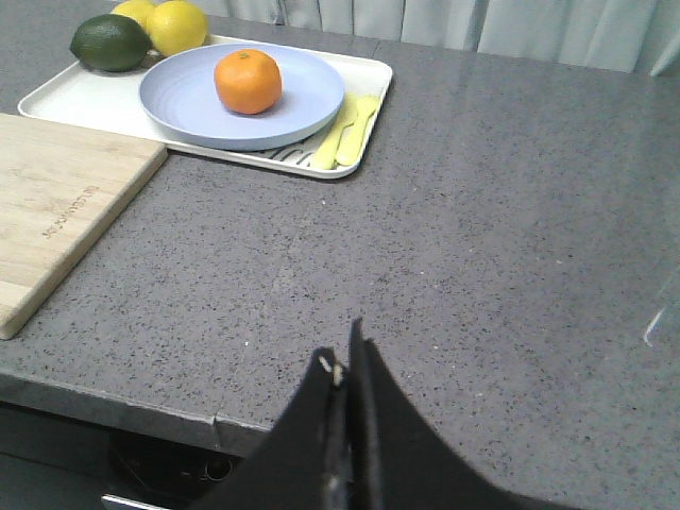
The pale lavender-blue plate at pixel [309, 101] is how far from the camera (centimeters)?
~61.2 centimeters

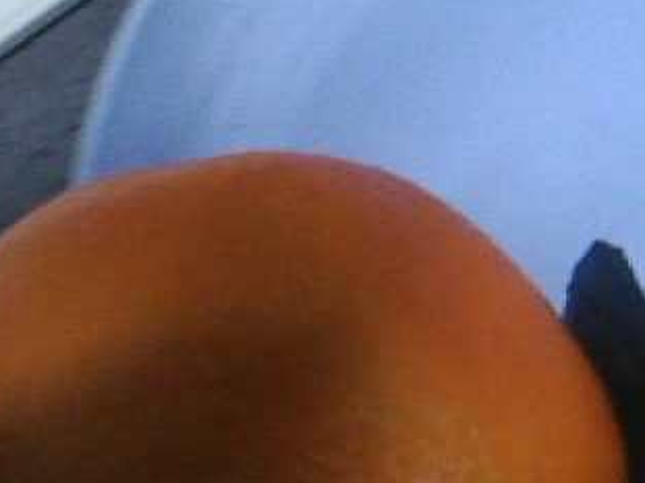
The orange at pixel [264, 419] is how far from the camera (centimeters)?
~8.0 centimeters

